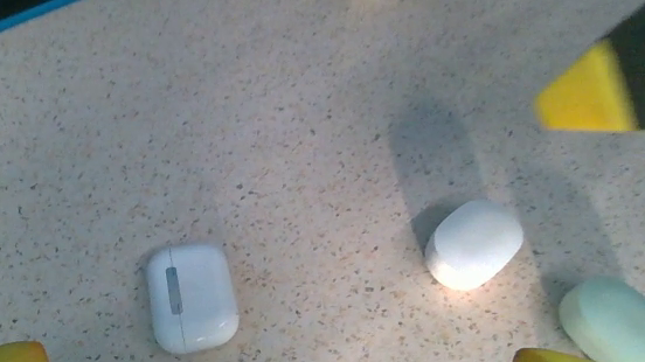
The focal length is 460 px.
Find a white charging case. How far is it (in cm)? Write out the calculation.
Position in the image: (189, 282)
Edges: (181, 246), (201, 349)
Span in pixels = √((201 - 181)² + (349 - 246)²) = 105 px
Actual span ≈ 5.7 cm
Distance from the camera = focal length × actual span / span in pixels = 460 × 5.7 / 105 = 25.0 cm
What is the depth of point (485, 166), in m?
0.320
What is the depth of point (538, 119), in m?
0.348
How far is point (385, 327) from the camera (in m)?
0.253
